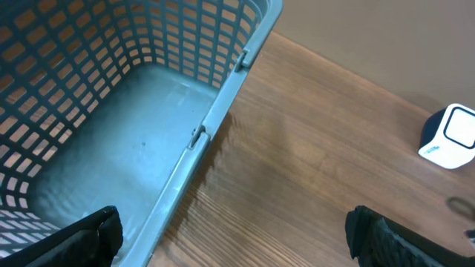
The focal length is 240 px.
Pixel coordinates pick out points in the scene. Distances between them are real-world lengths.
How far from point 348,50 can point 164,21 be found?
1.550 ft

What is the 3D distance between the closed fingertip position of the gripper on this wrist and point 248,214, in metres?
0.377

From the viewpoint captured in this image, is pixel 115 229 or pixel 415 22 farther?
pixel 415 22

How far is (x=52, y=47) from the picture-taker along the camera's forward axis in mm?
355

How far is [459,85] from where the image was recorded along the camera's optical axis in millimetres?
562

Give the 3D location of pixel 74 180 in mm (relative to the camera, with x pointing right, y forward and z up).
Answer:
(-294, 428, -84)

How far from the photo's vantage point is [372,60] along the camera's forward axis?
0.623 m

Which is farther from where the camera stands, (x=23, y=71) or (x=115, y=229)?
(x=23, y=71)

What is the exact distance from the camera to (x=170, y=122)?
19.93 inches

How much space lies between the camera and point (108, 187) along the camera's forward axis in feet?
1.415

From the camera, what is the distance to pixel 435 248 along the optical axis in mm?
62

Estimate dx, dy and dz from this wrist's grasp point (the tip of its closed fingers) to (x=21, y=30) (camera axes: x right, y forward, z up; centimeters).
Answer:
(-26.3, 19.5, 15.9)

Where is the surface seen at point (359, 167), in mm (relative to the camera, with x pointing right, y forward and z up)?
(271, 534, -76)

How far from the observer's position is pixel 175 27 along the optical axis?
1.448 ft

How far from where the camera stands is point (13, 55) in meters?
0.309

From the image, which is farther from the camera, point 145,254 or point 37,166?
point 37,166

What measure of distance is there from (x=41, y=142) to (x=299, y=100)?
53.9 centimetres

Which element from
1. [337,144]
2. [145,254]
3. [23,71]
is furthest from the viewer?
[337,144]

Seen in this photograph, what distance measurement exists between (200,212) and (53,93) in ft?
1.039

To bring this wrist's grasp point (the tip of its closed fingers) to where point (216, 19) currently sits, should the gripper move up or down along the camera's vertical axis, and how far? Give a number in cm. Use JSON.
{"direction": "up", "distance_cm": 21.9}

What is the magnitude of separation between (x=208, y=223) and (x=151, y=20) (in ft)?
1.284

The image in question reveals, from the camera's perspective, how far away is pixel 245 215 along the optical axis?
0.451m

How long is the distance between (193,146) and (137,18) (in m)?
0.373

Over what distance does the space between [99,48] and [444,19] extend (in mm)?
676

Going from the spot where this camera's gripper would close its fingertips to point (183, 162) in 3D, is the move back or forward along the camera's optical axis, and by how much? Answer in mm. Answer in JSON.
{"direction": "forward", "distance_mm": 96}

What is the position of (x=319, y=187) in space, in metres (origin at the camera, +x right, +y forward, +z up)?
(0.169, 0.499, -0.111)

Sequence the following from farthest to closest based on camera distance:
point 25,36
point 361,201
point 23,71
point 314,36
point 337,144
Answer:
point 314,36 → point 337,144 → point 361,201 → point 23,71 → point 25,36
